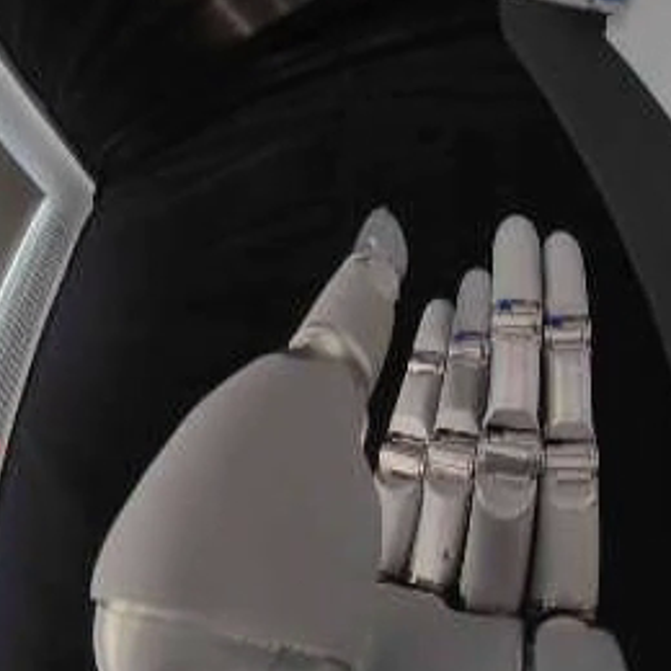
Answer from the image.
### Tell me which of the spot at (125, 300) and the spot at (187, 63) is more distant from the lens.
spot at (187, 63)

### What distance separates the spot at (45, 491) from the camera? In inches, please. Leave out the unit.
31.1

### How far off is the spot at (187, 63) from the spot at (125, 300)? In inches, please. Leave out the unit.
32.7

### Compare the depth of the spot at (321, 83) and the spot at (153, 442); which is closer to the camera?
spot at (153, 442)

